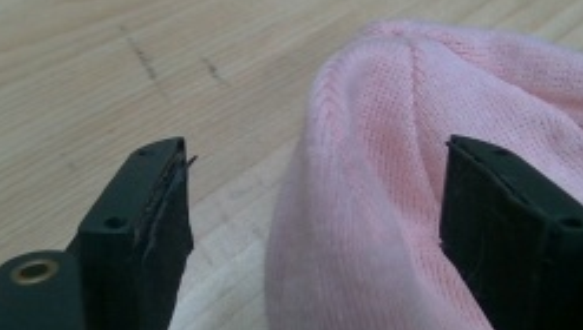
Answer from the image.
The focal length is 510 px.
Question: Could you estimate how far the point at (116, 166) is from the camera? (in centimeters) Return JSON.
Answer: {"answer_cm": 18.0}

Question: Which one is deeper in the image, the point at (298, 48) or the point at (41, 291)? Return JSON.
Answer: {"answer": "point at (298, 48)"}

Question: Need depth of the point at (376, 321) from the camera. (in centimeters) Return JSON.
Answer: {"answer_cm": 12.3}

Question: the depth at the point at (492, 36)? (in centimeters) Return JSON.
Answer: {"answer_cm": 19.8}

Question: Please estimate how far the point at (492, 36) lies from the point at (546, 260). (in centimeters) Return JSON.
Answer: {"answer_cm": 14.6}

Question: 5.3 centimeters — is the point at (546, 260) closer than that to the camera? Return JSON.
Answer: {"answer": false}

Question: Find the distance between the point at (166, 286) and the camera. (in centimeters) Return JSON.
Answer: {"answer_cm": 8.5}

